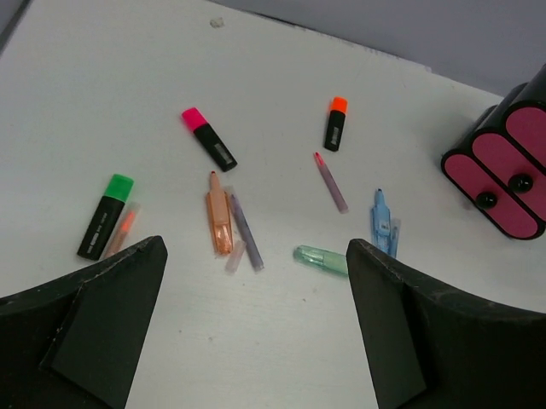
<question>How big is the sideways gap from the hand to the blue pen at pixel (380,210), and which way?</question>
<answer>6.8 inches to the right.</answer>
<question>How big is the sideways gap from the hand to the green pen at pixel (330,262), and which way?</question>
<answer>3.5 inches to the right.</answer>
<question>How big is the sideways gap from the hand to the orange pen at pixel (217,198), and which way?</question>
<answer>2.4 inches to the left.</answer>
<question>If the end effector travels 10 inches straight along where it's pointed, does it stop short of the green pen at pixel (330,262)?</question>
<answer>No.</answer>
